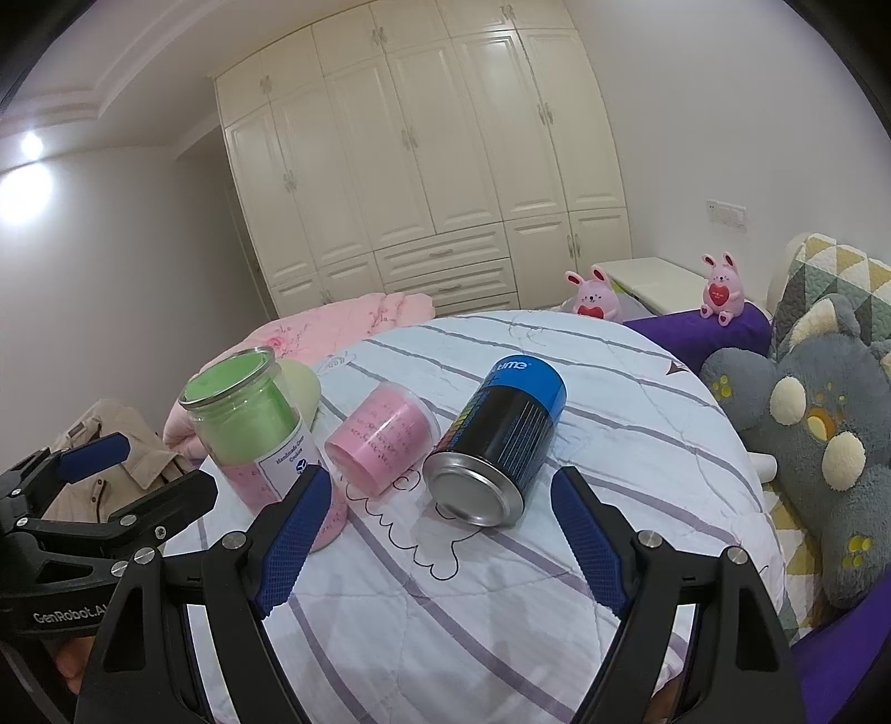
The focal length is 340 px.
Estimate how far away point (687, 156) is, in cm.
91.9
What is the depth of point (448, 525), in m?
0.21
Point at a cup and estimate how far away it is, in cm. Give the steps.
Position in the image: (391, 431)
Edge pixels: (354, 411), (411, 465)
Size in pixels = √((411 - 354)² + (465 - 411)²) = 79 px
Physical size ≈ 5.7 cm
Distance = focal length × physical size / size in pixels = 340 × 5.7 / 79 = 24.5 cm
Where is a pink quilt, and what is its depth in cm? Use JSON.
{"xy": [311, 335], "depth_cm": 127.4}
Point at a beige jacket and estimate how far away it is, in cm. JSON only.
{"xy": [159, 468], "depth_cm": 64.0}
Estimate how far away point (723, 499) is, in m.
0.15
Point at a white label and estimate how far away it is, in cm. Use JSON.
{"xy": [283, 466], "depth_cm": 18.0}
